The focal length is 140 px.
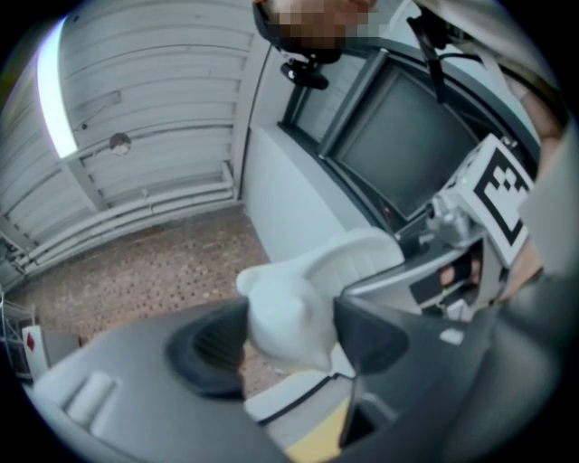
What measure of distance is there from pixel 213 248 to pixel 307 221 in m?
1.158

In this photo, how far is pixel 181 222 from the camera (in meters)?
1.410

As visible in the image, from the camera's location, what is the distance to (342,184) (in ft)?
2.768

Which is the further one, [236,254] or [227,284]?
[236,254]

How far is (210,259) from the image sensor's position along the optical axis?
1.350 meters

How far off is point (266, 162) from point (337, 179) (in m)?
0.629

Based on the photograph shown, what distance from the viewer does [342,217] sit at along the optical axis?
2.295 ft

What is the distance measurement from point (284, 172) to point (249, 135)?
0.793 m

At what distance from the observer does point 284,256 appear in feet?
4.170

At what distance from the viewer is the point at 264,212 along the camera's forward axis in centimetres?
138.3

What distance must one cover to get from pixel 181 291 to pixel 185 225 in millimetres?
774

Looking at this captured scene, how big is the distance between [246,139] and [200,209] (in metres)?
1.003

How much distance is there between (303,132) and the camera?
3.944 ft

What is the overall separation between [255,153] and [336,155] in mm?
778

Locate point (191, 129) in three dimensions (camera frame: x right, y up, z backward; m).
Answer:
(-0.987, 1.015, -0.975)

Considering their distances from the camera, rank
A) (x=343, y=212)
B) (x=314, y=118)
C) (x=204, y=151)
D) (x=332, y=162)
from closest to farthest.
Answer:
(x=343, y=212)
(x=332, y=162)
(x=314, y=118)
(x=204, y=151)

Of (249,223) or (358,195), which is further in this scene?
(249,223)

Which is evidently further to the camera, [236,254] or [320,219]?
[236,254]

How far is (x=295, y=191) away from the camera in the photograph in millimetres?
890

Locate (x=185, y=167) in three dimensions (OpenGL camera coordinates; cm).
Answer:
(-123.1, 75.6, -127.1)

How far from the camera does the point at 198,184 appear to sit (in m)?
1.540

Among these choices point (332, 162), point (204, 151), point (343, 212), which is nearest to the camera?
point (343, 212)

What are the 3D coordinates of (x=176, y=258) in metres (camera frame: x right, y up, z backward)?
(-1.235, -0.277, -1.206)
